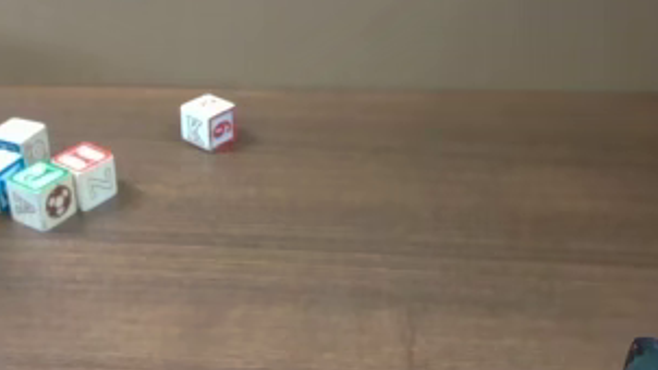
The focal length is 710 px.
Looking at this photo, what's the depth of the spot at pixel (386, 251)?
From the viewpoint of this photo, the spot at pixel (386, 251) is 43.0 centimetres away.
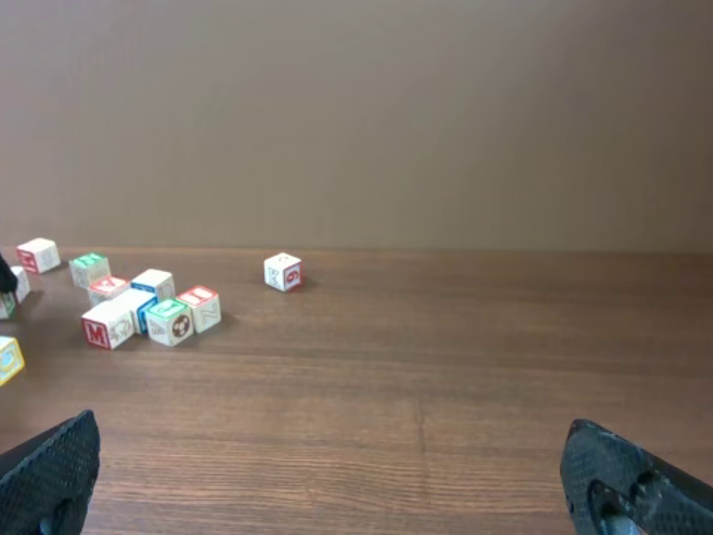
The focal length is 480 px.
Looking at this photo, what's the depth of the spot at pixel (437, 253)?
From the viewpoint of this photo, the spot at pixel (437, 253) is 63.1 centimetres away.
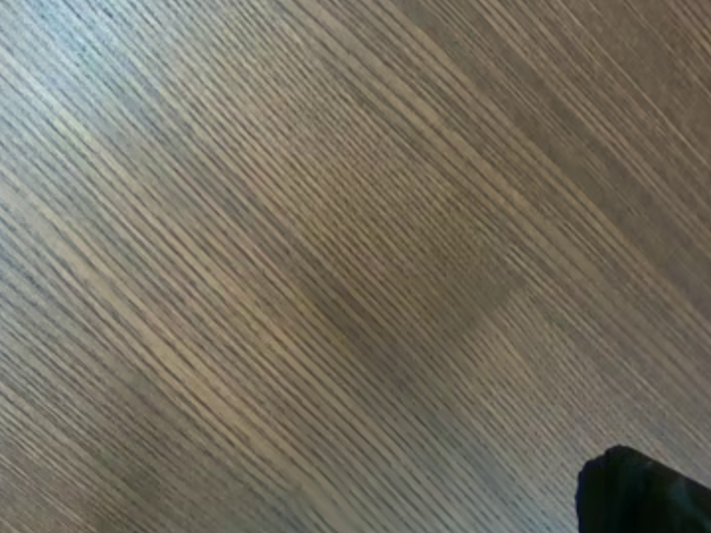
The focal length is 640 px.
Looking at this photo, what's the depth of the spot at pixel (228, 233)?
From the viewpoint of this photo, the spot at pixel (228, 233) is 18.4 centimetres away.
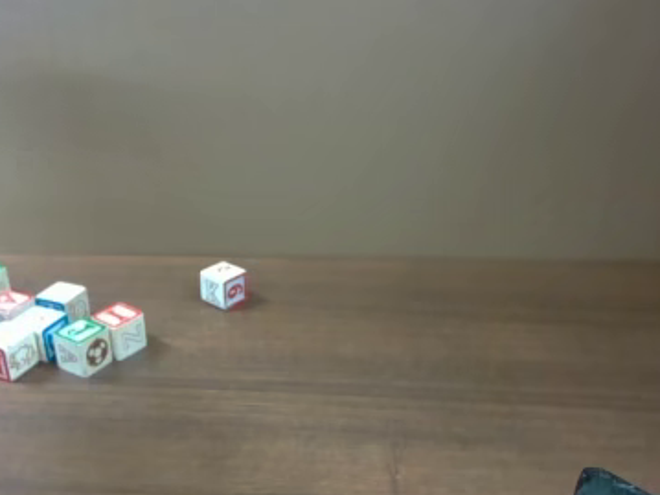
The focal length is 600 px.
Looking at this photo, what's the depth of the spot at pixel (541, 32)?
From the viewpoint of this photo, the spot at pixel (541, 32) is 57.4 centimetres away.
